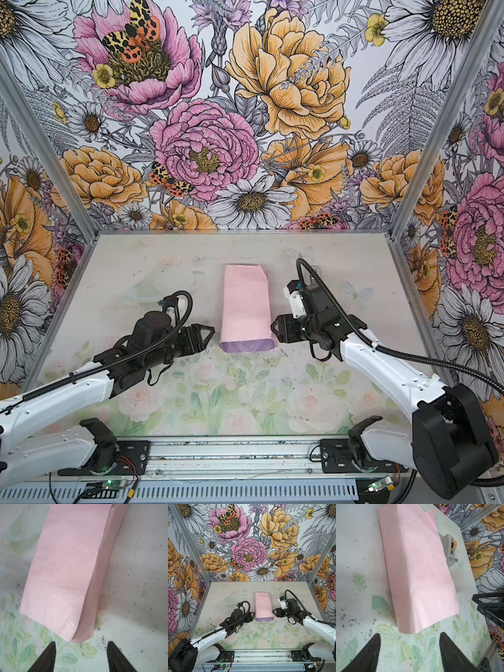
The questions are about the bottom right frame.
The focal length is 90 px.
**Could you estimate how far the grey tape dispenser at pixel x=448, y=549 is from the fingertips of the gripper? Roughly is fine.**
Around 38 cm

